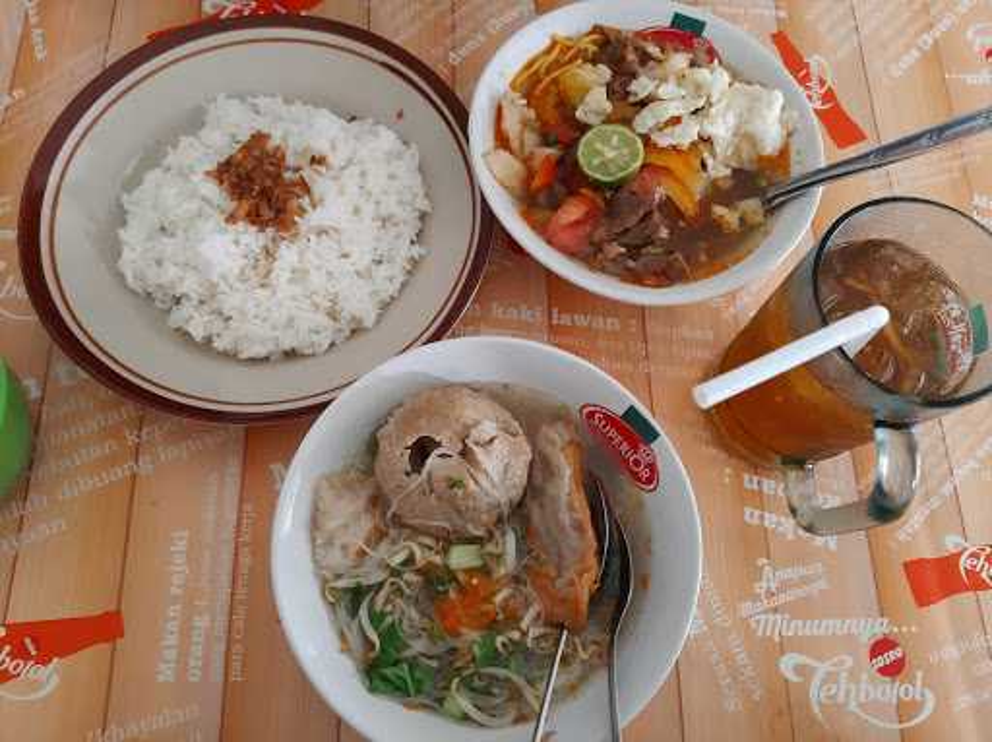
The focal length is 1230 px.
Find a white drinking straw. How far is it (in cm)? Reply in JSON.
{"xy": [795, 355], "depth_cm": 45.2}
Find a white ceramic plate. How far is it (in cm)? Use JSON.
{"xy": [159, 121], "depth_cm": 61.5}
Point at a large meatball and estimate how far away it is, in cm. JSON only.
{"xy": [452, 462], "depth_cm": 47.8}
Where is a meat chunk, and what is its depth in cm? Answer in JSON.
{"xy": [560, 527], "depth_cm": 48.1}
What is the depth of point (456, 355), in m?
0.492
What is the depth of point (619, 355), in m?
0.590
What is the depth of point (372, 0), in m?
0.673
